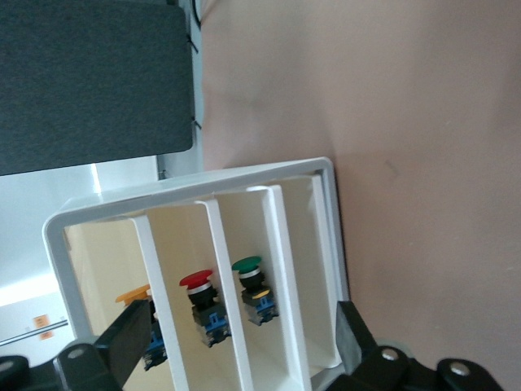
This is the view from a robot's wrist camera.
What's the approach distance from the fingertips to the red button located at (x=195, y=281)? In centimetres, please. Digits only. 17.4
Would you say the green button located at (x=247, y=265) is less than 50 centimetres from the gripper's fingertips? Yes
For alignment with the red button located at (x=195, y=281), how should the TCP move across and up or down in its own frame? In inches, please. left: 2.5, down: 1.7
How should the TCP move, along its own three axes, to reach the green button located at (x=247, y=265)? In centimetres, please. left: 0.9, down: 3.7, forward: 21.5
